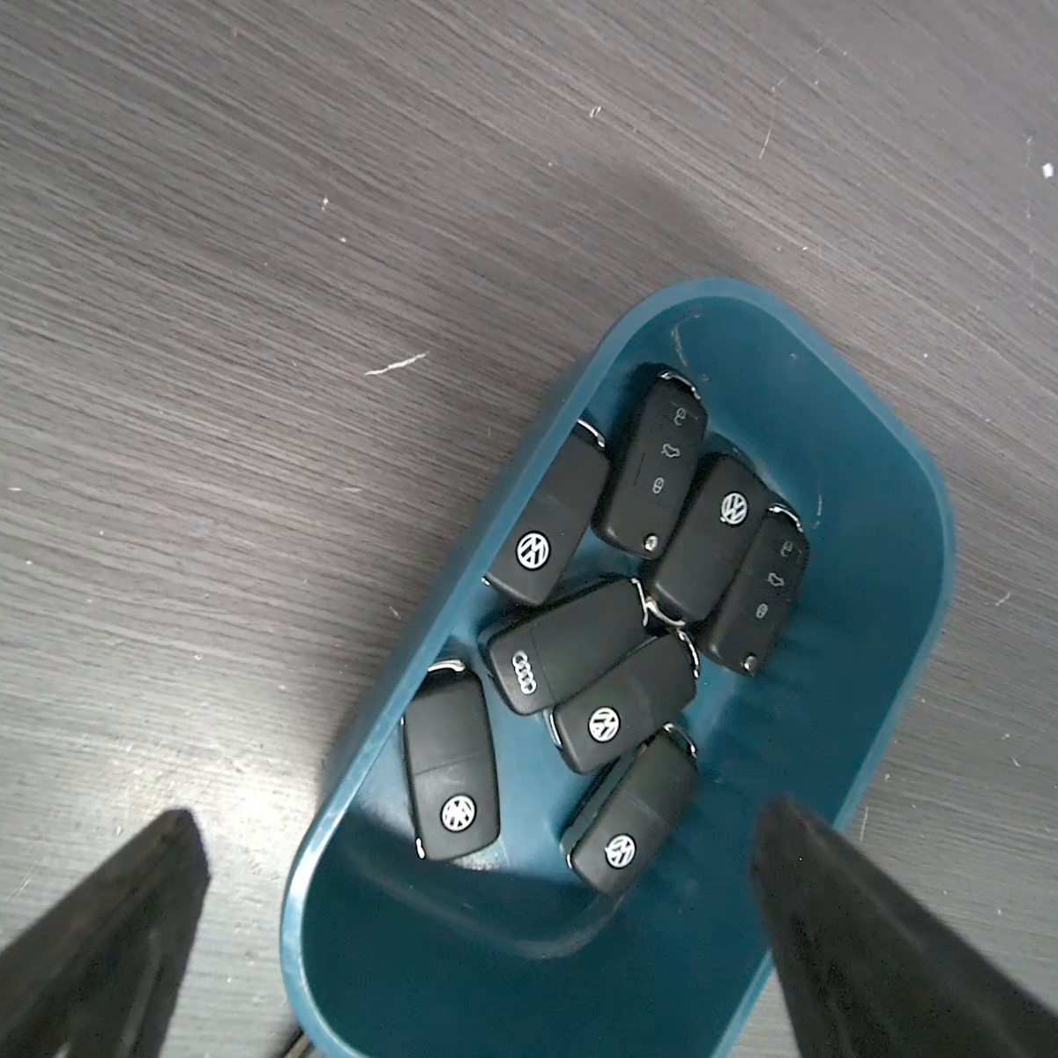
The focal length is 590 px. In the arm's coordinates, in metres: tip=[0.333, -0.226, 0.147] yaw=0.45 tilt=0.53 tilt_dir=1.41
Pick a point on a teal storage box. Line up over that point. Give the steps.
Teal storage box: at (472, 957)
Spot straight below the gripper: (392, 708)
Offset right in the picture ≈ 0.041 m
Offset up in the picture ≈ -0.114 m
Picture right, in the arm's axes = (cos(yaw), sin(yaw)) = (cos(0.45), sin(0.45)) = (0.900, 0.435)
Picture up, in the arm's axes = (-sin(yaw), cos(yaw)) = (-0.435, 0.900)
Move = offset right · picture right + offset up · picture up = 0.041 · (0.900, 0.435) + (-0.114) · (-0.435, 0.900) = (0.086, -0.085) m
New position = tip + move = (0.333, -0.226) + (0.086, -0.085) = (0.419, -0.311) m
Distance to move = √(0.086² + (-0.085)²) = 0.121 m
Lined up to begin with (within 0.02 m)? 0.121 ≥ 0.02, so no
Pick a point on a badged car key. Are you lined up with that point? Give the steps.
Badged car key: at (654, 465)
Spot straight below the gripper: (392, 708)
Offset right in the picture ≈ 0.110 m
Offset up in the picture ≈ 0.061 m
Picture right, in the arm's axes = (cos(yaw), sin(yaw)) = (cos(0.45), sin(0.45)) = (0.900, 0.435)
Picture up, in the arm's axes = (-sin(yaw), cos(yaw)) = (-0.435, 0.900)
Move = offset right · picture right + offset up · picture up = 0.110 · (0.900, 0.435) + 0.061 · (-0.435, 0.900) = (0.072, 0.103) m
New position = tip + move = (0.333, -0.226) + (0.072, 0.103) = (0.405, -0.123) m
Distance to move = √(0.072² + 0.103²) = 0.126 m
Lined up (within 0.02 m)? 0.126 ≥ 0.02, so no
